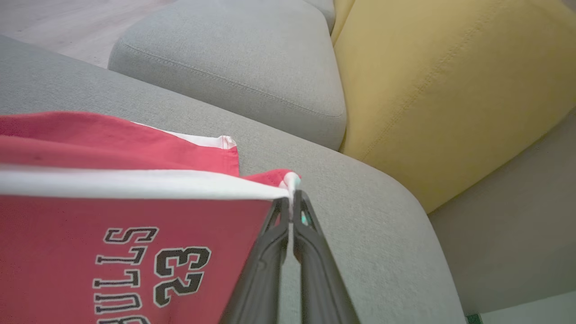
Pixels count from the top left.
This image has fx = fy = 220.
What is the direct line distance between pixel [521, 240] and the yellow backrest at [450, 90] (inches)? 13.4 inches
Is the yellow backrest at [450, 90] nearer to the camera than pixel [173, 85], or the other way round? The yellow backrest at [450, 90]
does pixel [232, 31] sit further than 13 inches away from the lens Yes
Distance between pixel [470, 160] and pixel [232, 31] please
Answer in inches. 27.2 inches
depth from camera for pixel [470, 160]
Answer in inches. 19.1 inches
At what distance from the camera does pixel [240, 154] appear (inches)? 11.6 inches
